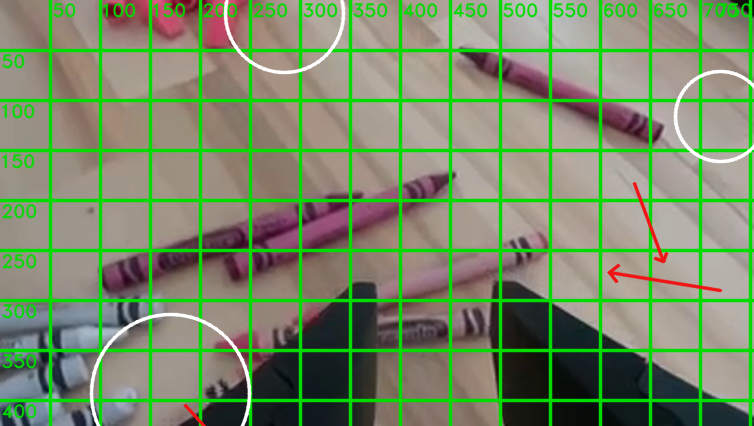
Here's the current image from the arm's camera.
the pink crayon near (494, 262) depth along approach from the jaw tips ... 10.6 centimetres.
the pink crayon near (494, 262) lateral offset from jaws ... Right 2.8 centimetres.
